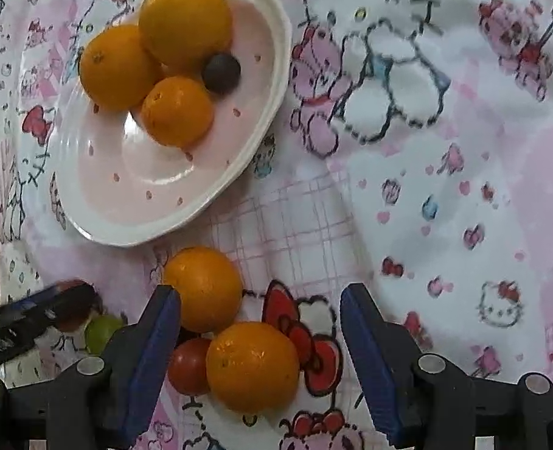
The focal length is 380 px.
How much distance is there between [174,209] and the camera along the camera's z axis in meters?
0.205

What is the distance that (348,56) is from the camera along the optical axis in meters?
0.172

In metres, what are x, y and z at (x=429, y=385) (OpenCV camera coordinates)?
(0.034, 0.036, 0.072)

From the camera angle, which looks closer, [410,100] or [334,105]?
[410,100]

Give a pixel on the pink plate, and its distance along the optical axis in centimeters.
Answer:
(126, 183), 24.2 centimeters

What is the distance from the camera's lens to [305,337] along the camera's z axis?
0.169 meters

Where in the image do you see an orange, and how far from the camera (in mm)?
(252, 366), 150 mm

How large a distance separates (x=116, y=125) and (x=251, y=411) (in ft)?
0.725

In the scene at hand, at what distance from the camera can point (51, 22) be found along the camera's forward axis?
1.120ft

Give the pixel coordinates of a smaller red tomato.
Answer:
[189,366]

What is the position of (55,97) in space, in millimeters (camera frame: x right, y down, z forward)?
(-216, -121, 306)

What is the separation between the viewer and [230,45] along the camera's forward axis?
0.221 meters

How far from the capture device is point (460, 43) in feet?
0.477

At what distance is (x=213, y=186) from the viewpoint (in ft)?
0.587

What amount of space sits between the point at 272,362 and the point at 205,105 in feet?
0.467

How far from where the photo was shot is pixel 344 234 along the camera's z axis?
0.161m

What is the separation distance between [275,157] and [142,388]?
0.438ft

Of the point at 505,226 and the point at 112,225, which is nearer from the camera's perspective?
the point at 505,226

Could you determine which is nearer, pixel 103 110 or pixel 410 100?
pixel 410 100

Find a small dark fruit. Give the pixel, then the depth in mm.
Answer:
(221, 72), 209 mm
